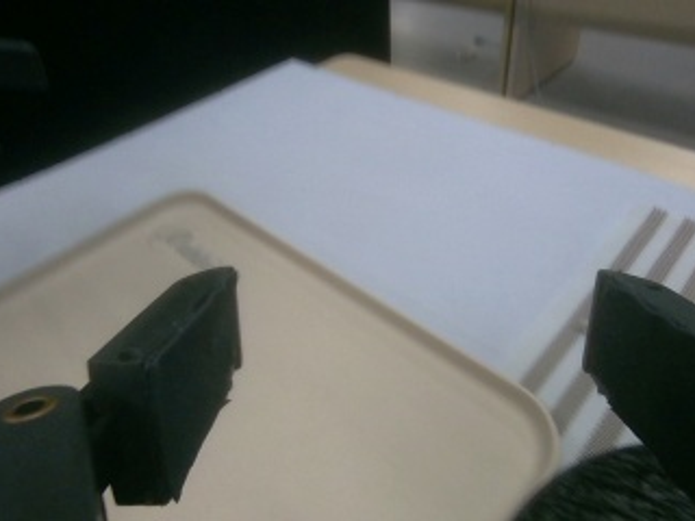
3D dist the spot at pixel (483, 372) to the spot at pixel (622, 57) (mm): 2127
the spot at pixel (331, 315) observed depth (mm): 319
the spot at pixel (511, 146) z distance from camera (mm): 445
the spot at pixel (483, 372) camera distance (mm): 269
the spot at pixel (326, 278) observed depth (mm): 342
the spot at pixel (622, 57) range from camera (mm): 1880
